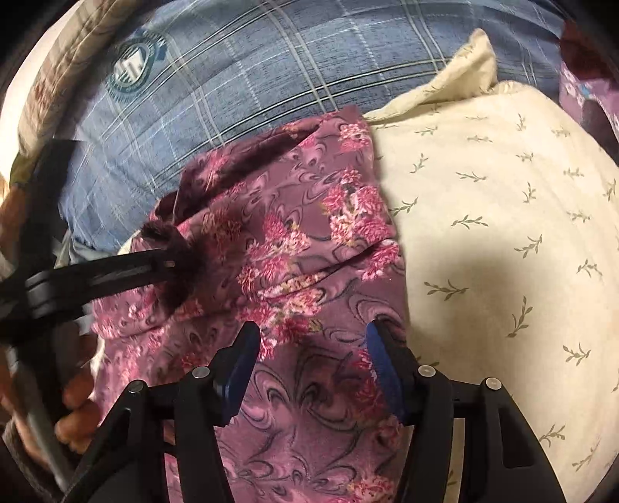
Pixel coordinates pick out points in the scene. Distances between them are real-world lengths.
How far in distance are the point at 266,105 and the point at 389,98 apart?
15.9 centimetres

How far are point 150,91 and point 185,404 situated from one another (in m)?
0.405

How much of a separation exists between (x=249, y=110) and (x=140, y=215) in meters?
0.294

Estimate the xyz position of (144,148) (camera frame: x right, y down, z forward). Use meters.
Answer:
(-0.274, -0.187, 0.291)

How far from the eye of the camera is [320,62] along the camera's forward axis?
220 mm

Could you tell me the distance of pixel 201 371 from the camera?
73mm

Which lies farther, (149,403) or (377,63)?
(377,63)

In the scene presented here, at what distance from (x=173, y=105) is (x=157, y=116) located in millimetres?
34

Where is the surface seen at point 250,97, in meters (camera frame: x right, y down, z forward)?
(-0.079, -0.216, 0.252)

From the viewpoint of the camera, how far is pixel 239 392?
0.246 feet

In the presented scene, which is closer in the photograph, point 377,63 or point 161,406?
point 161,406

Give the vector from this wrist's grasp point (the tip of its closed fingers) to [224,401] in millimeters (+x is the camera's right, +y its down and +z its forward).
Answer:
(-29, 10, -64)

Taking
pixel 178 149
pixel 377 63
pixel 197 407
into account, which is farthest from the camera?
pixel 178 149

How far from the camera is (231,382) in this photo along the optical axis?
0.071 meters

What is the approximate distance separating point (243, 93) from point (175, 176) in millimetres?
174

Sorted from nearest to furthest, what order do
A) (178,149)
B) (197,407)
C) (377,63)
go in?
(197,407) → (377,63) → (178,149)

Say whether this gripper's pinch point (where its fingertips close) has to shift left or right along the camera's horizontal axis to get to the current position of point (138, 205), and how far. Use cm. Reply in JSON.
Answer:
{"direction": "left", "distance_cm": 32.7}

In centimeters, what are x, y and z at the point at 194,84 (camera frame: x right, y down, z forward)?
(-16.4, -25.1, 23.7)

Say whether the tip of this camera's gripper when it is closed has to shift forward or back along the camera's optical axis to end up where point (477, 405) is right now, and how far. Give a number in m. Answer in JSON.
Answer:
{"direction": "back", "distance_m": 0.076}

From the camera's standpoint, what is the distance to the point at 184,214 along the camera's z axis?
0.803 feet

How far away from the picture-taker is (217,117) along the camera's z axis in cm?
26.8

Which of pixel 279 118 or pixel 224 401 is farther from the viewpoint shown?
pixel 279 118

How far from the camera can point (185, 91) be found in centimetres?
24.2

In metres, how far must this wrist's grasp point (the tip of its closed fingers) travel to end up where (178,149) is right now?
0.335

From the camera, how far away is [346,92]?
0.797 feet

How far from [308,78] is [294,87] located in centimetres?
2.1

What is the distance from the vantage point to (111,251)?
16.88 inches
